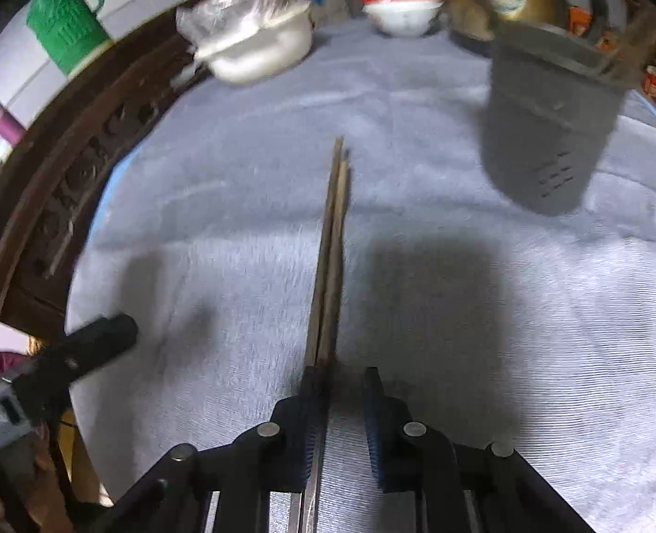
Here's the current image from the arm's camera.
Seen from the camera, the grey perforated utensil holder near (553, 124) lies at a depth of 8.8 centimeters.
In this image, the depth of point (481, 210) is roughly 14.7 centimeters.
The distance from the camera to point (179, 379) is 15.5 centimeters.
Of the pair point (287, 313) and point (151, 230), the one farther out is point (151, 230).
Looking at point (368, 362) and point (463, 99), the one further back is point (463, 99).
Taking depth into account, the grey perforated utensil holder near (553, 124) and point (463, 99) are 14.5 centimeters apart.
